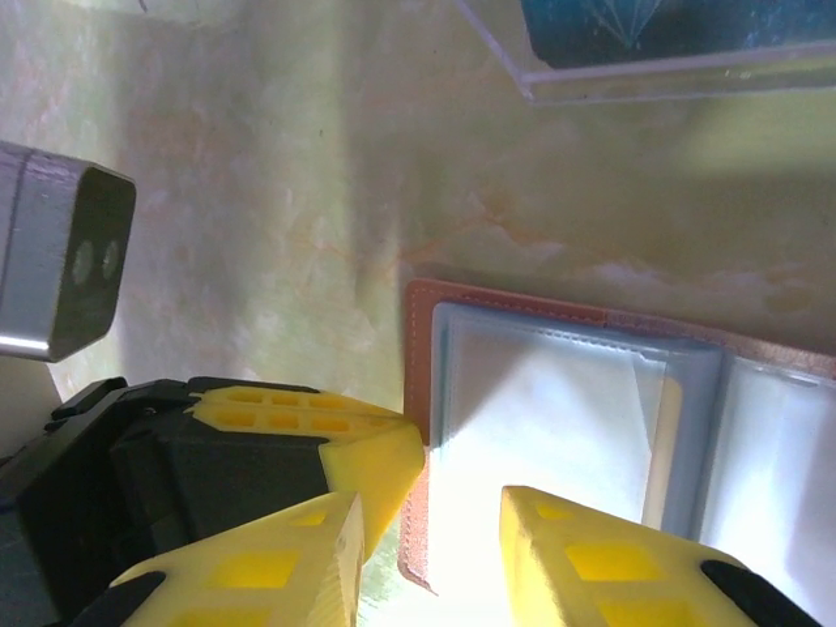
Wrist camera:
[request] To close the sideways distance to the blue card seen at column 655, row 29, should the arm shift left or right as seen by the wrist camera?
[reply] Right
[request] Is a rightward sweep from the image centre the one that risks meeting the blue card seen at column 655, row 29?
[reply] Yes
